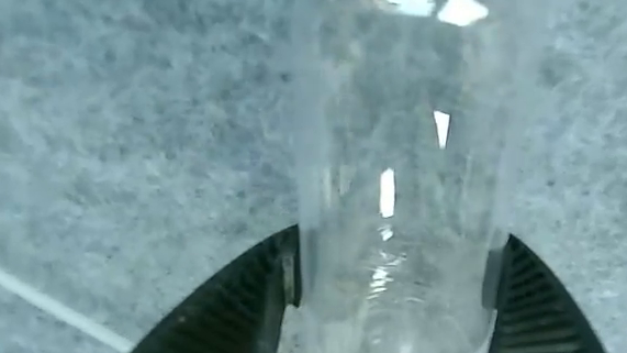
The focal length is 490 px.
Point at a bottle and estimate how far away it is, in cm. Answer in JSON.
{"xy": [413, 18], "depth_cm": 9.8}
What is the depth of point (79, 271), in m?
0.140
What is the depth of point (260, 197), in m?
0.125
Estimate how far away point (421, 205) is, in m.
0.116
